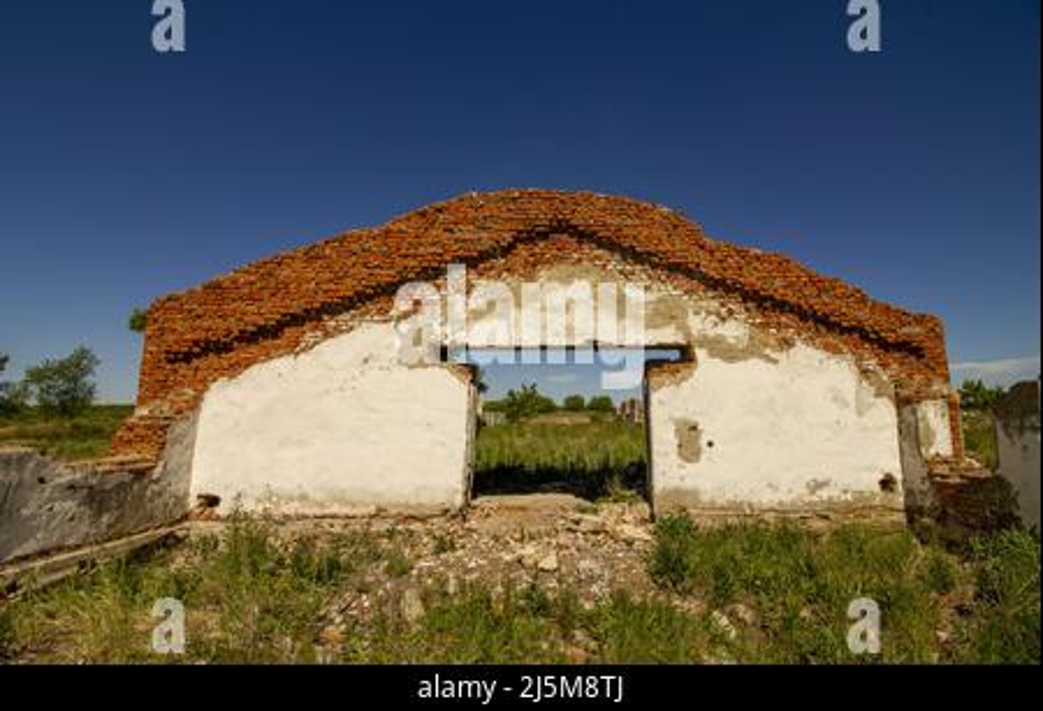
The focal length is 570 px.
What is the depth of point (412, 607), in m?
4.809
